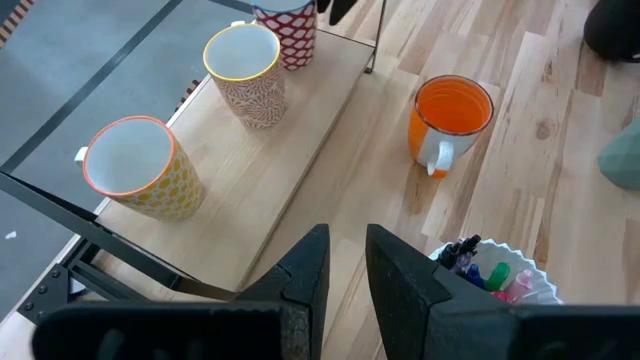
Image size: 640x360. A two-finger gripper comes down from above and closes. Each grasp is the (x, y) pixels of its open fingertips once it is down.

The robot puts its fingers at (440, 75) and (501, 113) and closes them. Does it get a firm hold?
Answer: No

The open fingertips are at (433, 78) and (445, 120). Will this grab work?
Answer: Yes

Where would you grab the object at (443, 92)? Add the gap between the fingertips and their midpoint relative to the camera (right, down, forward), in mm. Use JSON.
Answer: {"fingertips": [[404, 112], [469, 154]], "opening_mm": 90, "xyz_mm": [134, -59, 382]}

